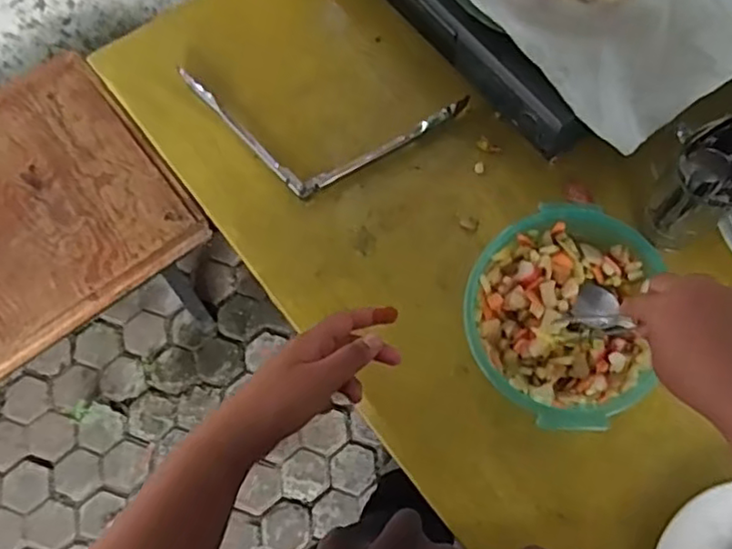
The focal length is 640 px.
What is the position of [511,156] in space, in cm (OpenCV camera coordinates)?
(15.9, -12.7, 67.5)

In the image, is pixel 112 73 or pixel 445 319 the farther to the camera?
pixel 112 73

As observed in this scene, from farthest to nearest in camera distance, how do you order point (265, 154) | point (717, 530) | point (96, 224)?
point (96, 224), point (265, 154), point (717, 530)

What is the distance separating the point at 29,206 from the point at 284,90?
1.607 feet

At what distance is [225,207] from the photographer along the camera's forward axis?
692mm

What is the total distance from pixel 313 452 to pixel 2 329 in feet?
2.016

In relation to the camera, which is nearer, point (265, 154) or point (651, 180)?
point (651, 180)

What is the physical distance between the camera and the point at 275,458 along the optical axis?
4.549 feet

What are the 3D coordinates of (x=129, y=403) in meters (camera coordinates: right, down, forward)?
(-0.482, 0.270, 1.449)

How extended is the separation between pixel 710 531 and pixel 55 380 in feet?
4.395

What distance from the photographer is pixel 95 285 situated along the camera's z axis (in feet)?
3.231

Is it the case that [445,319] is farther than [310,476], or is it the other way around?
[310,476]

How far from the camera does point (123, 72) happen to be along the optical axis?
2.457ft

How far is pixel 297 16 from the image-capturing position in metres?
0.754

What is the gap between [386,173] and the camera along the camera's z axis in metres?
0.685

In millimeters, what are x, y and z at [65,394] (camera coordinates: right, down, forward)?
(-614, 251, 1471)

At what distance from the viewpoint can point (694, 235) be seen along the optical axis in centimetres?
59.1

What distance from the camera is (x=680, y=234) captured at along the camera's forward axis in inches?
23.49

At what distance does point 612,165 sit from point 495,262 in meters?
0.169

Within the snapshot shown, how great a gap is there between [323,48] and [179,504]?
51.9cm

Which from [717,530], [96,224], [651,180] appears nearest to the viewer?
[717,530]

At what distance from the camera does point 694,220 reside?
0.578 metres

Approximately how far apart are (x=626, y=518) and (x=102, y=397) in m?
1.188
